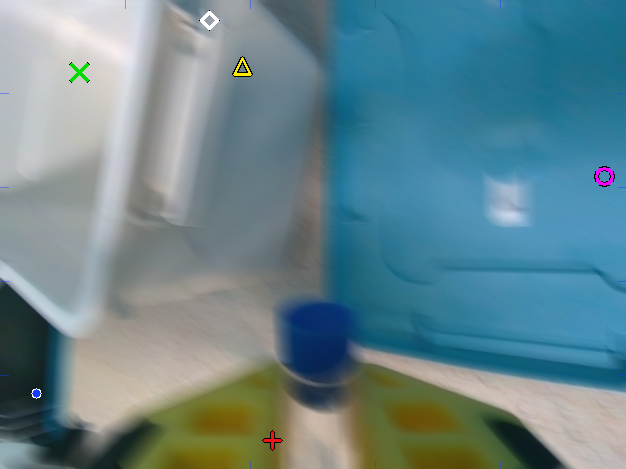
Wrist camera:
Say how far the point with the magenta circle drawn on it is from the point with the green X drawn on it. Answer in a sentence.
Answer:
They're about 19.0 inches apart.
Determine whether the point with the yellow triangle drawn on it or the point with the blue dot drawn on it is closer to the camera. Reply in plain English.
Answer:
Should be the point with the yellow triangle drawn on it.
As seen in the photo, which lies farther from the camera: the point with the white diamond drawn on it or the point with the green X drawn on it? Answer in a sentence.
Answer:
The point with the green X drawn on it, I'd say.
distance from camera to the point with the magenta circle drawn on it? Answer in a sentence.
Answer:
I'd estimate 7.9 inches.
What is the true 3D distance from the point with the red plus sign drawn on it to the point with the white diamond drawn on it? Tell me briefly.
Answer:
Approximately 6.8 inches.
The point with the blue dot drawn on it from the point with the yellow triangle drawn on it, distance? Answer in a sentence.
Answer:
I get 26.2 inches.
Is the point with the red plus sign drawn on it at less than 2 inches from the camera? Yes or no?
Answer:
no
